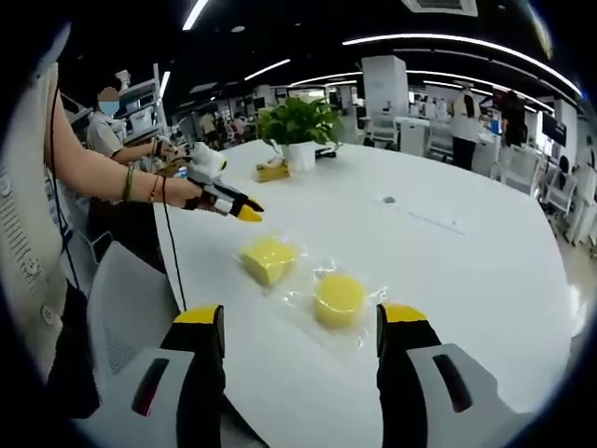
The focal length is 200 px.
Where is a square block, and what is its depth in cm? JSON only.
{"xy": [267, 259], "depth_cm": 35.5}
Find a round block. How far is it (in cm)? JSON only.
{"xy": [340, 299], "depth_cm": 26.5}
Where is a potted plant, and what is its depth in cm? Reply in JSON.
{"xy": [297, 126], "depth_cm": 69.5}
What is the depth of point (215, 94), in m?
4.61
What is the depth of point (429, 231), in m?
0.40
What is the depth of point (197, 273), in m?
0.40
